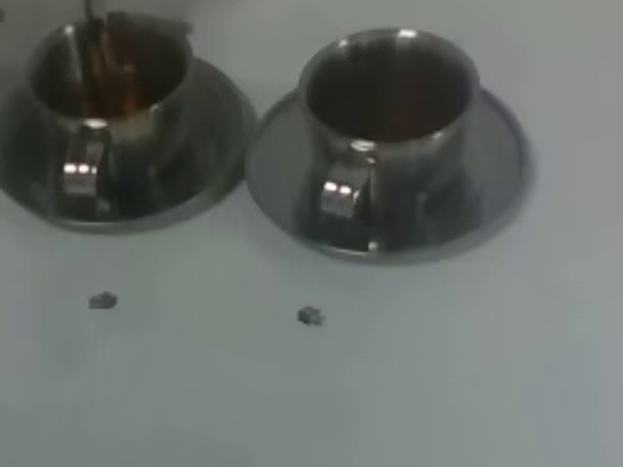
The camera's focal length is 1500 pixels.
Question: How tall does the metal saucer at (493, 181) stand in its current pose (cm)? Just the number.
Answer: 1.7

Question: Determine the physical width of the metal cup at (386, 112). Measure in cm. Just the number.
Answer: 4.9

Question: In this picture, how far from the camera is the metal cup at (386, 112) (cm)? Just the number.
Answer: 50.8

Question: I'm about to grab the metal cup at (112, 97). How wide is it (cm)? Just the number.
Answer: 5.0

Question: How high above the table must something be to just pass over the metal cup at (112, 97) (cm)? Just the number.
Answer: 3.9

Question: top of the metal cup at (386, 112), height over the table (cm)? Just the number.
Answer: 4.0

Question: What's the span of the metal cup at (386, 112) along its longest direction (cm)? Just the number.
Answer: 7.5

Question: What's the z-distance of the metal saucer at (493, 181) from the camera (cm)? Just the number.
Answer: 50.4

